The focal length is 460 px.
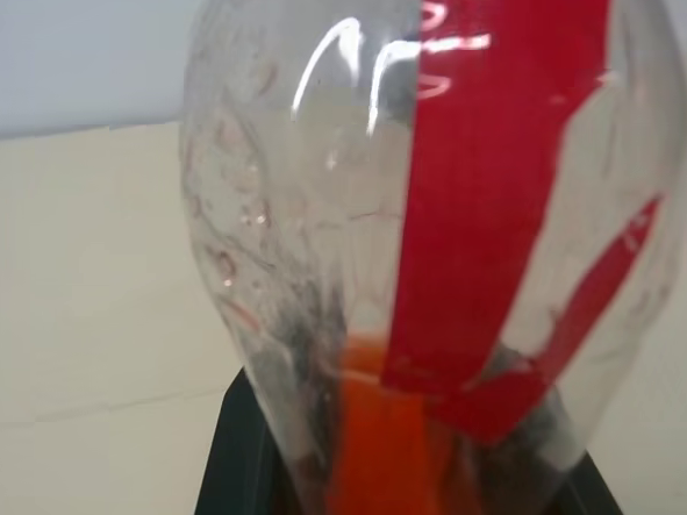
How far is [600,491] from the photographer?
0.065 m

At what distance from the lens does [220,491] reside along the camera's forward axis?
61 mm

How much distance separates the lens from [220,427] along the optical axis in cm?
6.7

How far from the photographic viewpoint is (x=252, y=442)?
0.195 ft

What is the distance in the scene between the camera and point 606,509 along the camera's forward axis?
0.066 m

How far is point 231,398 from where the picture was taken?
0.222 feet

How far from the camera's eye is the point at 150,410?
20.2cm

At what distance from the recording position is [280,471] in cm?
5.7

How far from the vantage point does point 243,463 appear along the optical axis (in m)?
0.059
